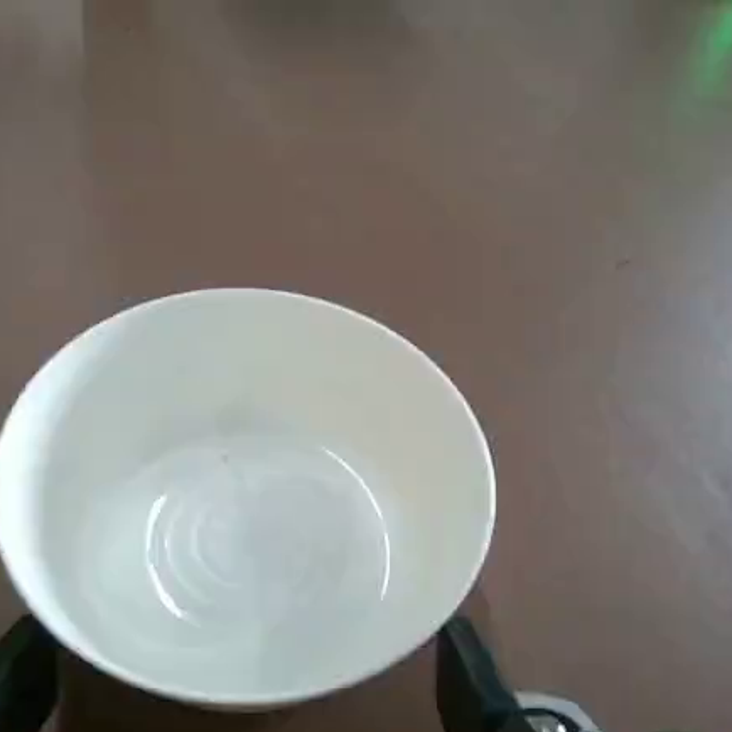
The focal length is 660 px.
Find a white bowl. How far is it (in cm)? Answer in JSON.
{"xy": [242, 484], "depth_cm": 18.3}
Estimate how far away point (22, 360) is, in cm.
23.1
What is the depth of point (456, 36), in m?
0.455
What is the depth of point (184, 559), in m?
0.171
